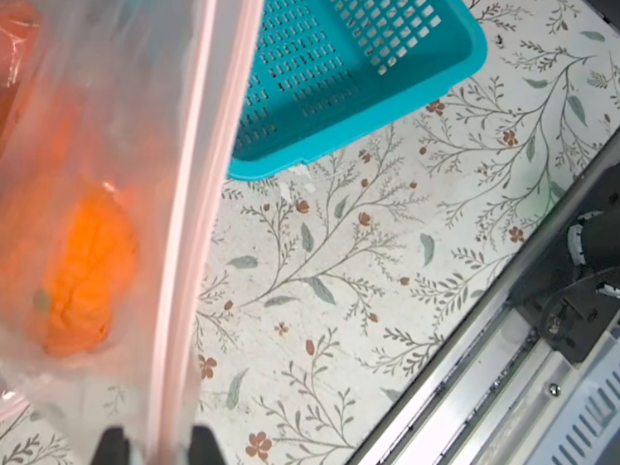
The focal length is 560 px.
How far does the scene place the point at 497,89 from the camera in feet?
2.051

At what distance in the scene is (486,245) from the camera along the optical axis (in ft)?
1.860

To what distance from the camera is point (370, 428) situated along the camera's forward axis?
0.481 m

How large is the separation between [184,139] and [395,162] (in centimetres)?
49.4

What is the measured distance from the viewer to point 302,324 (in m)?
0.478

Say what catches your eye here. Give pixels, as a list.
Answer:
- orange (64,276)

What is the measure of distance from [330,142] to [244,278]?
0.130 m

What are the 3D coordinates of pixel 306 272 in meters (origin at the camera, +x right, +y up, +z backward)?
(-0.008, -0.028, -0.490)

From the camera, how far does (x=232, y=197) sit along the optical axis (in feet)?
1.578

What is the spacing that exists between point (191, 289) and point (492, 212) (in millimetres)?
533

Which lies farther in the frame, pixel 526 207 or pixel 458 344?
pixel 526 207

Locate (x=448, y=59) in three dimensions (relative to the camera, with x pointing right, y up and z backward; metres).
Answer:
(0.109, 0.138, -0.497)

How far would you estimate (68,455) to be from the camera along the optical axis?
1.260ft

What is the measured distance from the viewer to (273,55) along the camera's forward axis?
1.748 feet

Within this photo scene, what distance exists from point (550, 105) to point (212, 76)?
2.077 feet

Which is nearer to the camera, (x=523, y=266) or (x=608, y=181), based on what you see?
(x=523, y=266)

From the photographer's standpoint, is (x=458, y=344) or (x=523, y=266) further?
(x=523, y=266)

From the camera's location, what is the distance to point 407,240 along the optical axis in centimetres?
53.6
